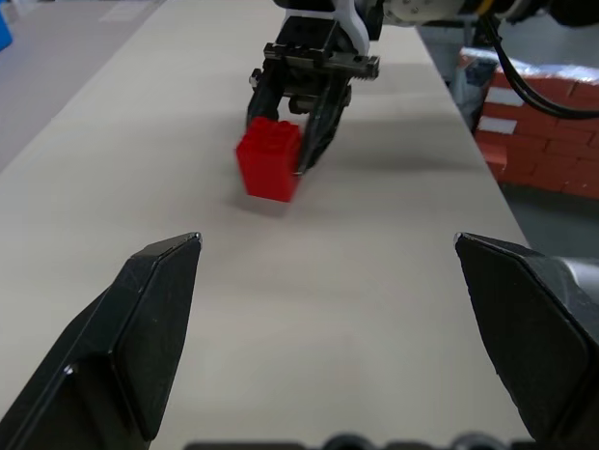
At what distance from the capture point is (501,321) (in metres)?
0.081

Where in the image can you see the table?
(374, 314)

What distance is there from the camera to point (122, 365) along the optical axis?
60 millimetres

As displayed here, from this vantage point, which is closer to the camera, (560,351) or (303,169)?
(560,351)

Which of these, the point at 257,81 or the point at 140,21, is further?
the point at 140,21

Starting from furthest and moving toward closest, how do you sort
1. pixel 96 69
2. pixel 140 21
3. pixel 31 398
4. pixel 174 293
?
1. pixel 140 21
2. pixel 96 69
3. pixel 174 293
4. pixel 31 398

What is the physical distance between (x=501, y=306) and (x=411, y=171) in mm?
198

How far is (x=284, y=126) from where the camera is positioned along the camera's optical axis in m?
0.226

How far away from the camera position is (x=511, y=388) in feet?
0.253

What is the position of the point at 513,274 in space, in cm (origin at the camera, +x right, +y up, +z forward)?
(4.3, -1.0, 7.7)

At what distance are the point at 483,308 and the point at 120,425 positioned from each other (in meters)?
0.079

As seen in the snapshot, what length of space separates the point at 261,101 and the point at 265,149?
45mm

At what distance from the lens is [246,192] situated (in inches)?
10.10

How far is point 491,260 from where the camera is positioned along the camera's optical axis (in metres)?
0.085

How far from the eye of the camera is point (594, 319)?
0.201 ft

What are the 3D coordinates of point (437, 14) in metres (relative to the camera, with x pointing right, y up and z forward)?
(0.100, 0.153, 0.275)

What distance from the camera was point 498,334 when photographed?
0.082 meters

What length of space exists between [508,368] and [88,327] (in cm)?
8.1
